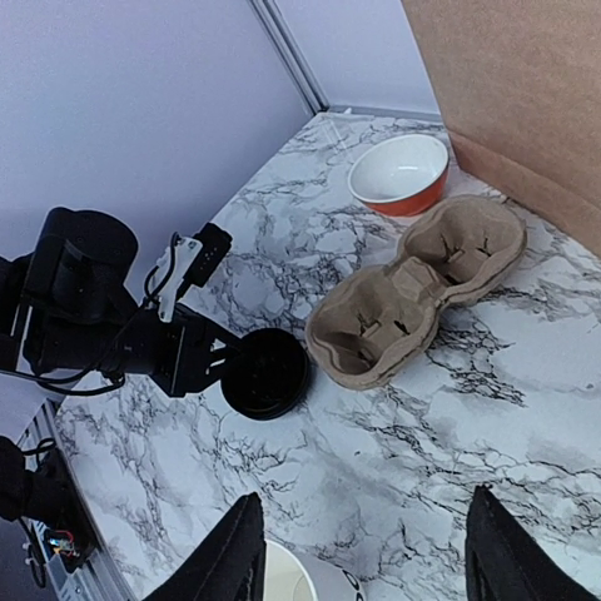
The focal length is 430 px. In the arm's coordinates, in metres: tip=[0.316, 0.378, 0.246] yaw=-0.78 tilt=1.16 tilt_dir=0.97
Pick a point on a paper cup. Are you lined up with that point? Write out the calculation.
Paper cup: pixel (316, 585)
Spot straight below the gripper: (484, 556)
Gap right in the image ~ -0.081 m
Gap up in the image ~ -0.017 m
Image right, in the arm's axes = (cos(yaw), sin(yaw)) = (cos(-0.78), sin(-0.78)) = (0.711, -0.703)
Image up, in the arm's axes = (-sin(yaw), cos(yaw)) = (0.703, 0.711)
Move = gap right * image right + gap up * image up = -0.081 * (0.711, -0.703) + (-0.017) * (0.703, 0.711) = (-0.070, 0.045) m
New position = tip + move = (0.316, 0.378) + (-0.070, 0.045) = (0.246, 0.423) m
Distance to move = sqrt((-0.070)**2 + 0.045**2) = 0.083 m
Lined up (within 0.02 m)? 0.083 >= 0.02, so no
